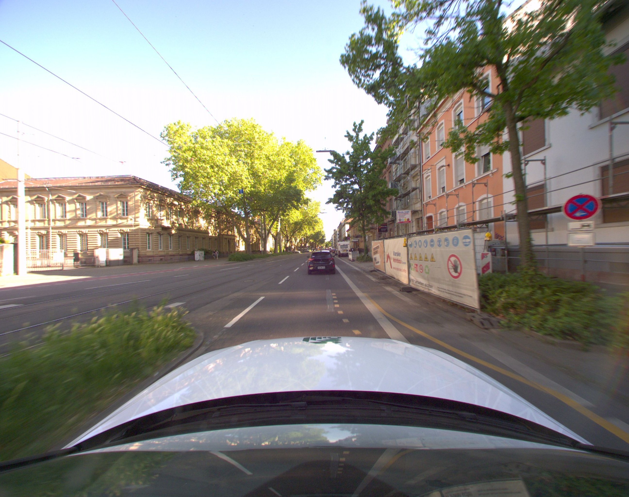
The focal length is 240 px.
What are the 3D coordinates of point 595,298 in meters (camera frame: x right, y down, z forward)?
(4.56, 0.84, 3.88)

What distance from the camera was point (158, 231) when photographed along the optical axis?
32.8 meters

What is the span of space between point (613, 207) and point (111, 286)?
737 inches

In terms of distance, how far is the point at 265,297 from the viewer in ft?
25.1

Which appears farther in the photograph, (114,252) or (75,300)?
(114,252)

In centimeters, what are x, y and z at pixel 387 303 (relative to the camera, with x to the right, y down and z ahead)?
(189, 154, 653)

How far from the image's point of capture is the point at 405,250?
350 inches

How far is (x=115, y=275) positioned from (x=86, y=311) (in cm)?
1535

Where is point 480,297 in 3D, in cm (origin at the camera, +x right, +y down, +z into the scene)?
(376, 116, 548)

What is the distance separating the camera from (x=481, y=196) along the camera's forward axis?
512 inches

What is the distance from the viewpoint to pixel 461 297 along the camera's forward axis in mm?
5635

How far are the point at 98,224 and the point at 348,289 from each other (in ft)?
121

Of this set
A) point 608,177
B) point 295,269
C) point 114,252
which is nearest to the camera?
point 608,177

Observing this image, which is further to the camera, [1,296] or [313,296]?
[1,296]

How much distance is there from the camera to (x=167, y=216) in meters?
35.5

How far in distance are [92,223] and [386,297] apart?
129 feet

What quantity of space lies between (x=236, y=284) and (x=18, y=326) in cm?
631

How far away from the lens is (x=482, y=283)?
582cm

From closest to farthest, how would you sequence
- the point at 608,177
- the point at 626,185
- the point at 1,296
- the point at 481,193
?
1. the point at 608,177
2. the point at 626,185
3. the point at 1,296
4. the point at 481,193

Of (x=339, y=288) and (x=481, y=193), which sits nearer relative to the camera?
(x=339, y=288)

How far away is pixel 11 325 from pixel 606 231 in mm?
16239

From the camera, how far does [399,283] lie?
10.1 meters

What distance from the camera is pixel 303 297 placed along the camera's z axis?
25.0ft
